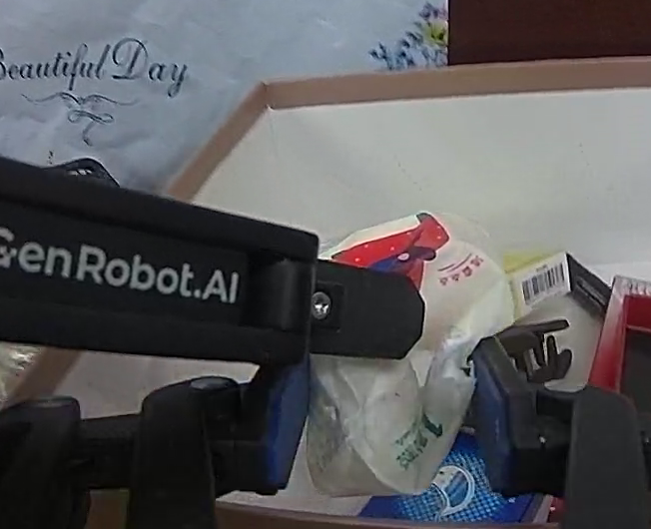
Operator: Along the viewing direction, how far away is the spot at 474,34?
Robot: The depth is 0.361 m.
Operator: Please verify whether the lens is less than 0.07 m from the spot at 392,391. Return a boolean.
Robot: false
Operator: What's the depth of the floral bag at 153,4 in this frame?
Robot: Around 0.405 m.
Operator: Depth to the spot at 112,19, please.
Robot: The depth is 0.419 m.
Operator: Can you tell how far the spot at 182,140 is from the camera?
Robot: About 0.447 m from the camera.
